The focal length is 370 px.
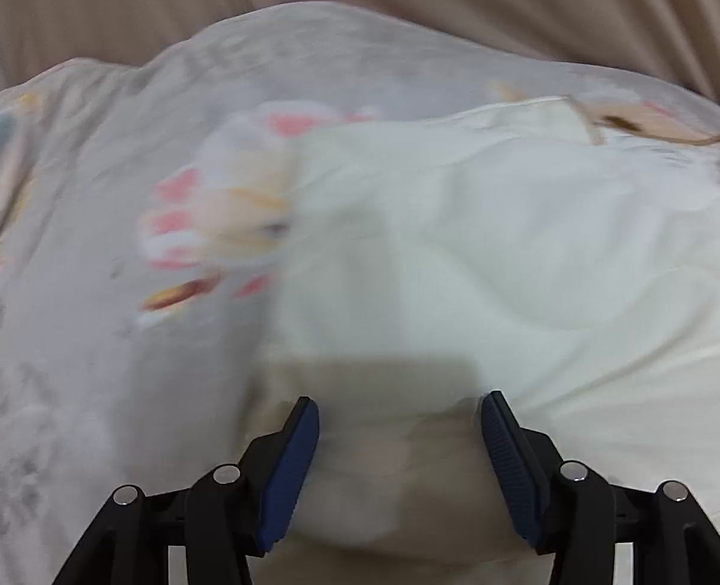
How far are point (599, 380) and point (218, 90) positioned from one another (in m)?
0.347

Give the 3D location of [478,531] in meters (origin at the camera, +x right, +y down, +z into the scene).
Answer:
(0.036, 0.076, 0.095)

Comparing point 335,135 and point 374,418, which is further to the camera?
point 335,135

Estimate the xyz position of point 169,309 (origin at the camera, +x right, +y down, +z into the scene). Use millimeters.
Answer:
(-109, 9, 190)

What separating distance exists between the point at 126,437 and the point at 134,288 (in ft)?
0.329

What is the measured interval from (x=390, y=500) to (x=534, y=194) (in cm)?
13.2

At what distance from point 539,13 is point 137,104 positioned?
43.5cm

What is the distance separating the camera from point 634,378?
10.5 centimetres

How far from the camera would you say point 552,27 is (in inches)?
11.07

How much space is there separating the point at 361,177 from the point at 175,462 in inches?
5.93

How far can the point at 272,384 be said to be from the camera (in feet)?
0.423

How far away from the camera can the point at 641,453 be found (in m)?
0.092

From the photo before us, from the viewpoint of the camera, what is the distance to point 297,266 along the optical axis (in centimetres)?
14.4

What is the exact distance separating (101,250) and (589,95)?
0.449 meters

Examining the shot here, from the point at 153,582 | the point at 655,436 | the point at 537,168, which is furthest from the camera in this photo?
the point at 537,168

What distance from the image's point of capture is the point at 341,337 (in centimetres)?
12.9

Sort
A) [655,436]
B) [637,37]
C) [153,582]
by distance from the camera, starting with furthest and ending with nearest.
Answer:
1. [637,37]
2. [655,436]
3. [153,582]

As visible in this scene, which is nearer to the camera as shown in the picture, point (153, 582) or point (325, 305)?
point (153, 582)

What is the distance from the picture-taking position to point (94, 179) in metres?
0.264

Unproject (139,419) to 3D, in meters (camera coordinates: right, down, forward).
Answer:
(-0.109, 0.059, 0.149)

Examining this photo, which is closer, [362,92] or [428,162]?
[428,162]

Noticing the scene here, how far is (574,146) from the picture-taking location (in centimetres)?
15.7

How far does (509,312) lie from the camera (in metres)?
0.123
